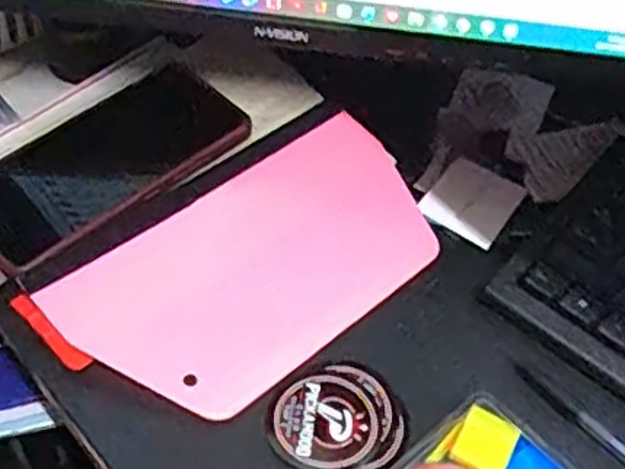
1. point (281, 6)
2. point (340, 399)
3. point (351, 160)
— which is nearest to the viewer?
point (340, 399)

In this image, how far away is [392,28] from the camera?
467 mm

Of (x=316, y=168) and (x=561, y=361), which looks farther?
(x=316, y=168)

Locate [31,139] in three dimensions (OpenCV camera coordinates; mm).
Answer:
(-172, -58, 504)

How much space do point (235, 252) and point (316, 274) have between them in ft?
0.154

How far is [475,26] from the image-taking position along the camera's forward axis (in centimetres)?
46.1

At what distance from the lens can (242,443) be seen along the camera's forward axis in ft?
1.322

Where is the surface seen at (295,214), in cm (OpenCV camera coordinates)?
(-1.0, -1.2, 47.9)

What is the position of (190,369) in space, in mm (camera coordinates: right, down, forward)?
(-62, 68, 416)

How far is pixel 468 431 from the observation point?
388 mm

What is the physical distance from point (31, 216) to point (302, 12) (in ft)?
0.802

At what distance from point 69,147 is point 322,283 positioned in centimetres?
20.1

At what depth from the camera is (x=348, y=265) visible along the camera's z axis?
467mm

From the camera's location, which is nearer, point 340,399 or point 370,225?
point 340,399

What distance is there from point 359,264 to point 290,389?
0.288 feet

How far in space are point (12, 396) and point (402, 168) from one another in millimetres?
304

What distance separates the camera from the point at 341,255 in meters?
0.470

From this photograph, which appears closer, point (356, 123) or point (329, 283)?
point (329, 283)

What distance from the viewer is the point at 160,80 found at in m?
0.534

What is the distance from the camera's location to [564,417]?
41.8 cm

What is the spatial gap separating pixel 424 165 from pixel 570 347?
0.157 metres

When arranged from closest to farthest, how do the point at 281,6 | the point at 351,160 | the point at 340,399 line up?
1. the point at 340,399
2. the point at 281,6
3. the point at 351,160

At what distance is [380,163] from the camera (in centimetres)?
52.1
